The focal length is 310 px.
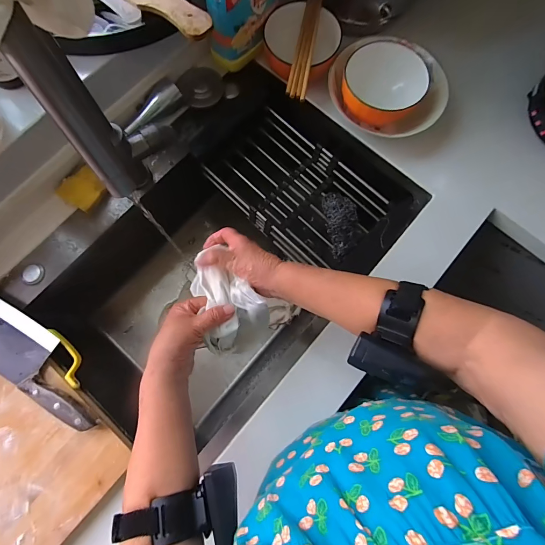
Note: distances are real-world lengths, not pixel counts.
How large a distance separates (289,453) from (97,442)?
281mm

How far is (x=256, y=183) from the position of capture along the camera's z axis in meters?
0.645

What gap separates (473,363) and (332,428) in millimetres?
143

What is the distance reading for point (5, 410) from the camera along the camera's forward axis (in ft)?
1.412

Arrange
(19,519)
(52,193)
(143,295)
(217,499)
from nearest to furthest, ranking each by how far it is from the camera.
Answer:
(217,499)
(19,519)
(52,193)
(143,295)

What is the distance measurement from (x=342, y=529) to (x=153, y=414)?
0.672ft

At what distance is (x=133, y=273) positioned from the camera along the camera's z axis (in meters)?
0.703

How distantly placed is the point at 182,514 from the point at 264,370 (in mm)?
349

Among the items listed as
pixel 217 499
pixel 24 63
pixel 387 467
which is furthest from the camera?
pixel 217 499

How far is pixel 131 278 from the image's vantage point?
705 millimetres

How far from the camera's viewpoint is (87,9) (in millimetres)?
164

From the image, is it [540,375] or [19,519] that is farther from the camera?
[19,519]

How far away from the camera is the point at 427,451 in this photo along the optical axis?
0.222 metres

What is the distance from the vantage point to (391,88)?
0.561 meters

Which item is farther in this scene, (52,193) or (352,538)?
(52,193)

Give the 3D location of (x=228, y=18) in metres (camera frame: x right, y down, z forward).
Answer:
(-0.072, -0.396, 0.474)

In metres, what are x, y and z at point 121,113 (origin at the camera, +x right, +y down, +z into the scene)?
(-0.268, -0.279, 0.524)

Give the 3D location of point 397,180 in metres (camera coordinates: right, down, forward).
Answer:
(0.222, -0.168, 0.582)

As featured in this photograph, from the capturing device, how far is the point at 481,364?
0.285m

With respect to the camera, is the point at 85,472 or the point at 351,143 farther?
the point at 351,143

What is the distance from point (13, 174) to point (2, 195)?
0.125 feet

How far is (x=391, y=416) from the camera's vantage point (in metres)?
0.283

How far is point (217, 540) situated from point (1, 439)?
361 millimetres
